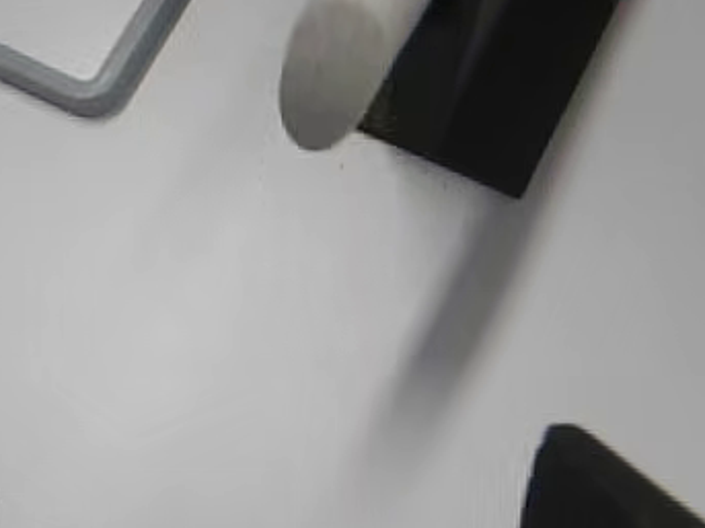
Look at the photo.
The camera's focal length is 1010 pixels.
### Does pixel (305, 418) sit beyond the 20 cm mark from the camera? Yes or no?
Yes

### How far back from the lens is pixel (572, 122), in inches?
Approx. 13.2 in

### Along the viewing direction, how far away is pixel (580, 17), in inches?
Approx. 13.5 in

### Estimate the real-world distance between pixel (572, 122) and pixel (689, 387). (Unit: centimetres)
Approx. 9.1 cm

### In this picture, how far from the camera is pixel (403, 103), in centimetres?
Approx. 30.8 cm

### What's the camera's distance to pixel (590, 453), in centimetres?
Approx. 11.1 cm

